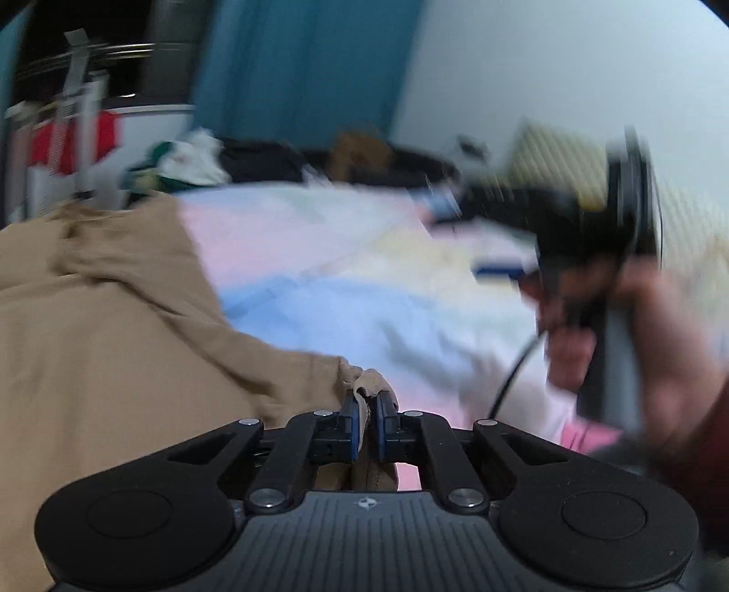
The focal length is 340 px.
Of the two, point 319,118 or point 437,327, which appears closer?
point 437,327

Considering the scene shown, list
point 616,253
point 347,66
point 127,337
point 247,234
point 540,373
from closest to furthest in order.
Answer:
point 616,253 → point 127,337 → point 540,373 → point 247,234 → point 347,66

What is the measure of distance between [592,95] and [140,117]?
6.948 ft

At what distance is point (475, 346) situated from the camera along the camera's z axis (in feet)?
1.372

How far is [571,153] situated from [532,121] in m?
0.286

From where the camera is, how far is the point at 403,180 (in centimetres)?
134.8

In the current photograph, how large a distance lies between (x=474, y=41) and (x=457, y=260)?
1539 mm

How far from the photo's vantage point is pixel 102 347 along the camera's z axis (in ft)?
0.800

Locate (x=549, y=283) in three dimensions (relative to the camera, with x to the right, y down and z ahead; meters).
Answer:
(0.115, -0.019, 0.195)

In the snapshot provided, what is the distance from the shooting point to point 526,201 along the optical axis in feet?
0.564

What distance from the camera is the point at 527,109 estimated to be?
50.03 inches

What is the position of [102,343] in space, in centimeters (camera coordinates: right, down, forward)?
(-25.4, 2.9, 24.7)

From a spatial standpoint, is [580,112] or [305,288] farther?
[580,112]

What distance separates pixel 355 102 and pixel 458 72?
1.956 ft

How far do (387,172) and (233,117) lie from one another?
824mm

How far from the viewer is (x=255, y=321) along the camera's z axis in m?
0.368

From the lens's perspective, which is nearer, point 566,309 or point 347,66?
point 566,309

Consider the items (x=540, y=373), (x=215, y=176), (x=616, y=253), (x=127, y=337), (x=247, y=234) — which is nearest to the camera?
(x=616, y=253)

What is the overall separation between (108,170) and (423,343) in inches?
68.48

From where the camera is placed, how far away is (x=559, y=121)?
118.3 cm

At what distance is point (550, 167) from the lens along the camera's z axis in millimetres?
1206

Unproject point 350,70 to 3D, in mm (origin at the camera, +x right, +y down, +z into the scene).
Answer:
(-104, -1305, 1481)

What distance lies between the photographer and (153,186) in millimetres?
1109
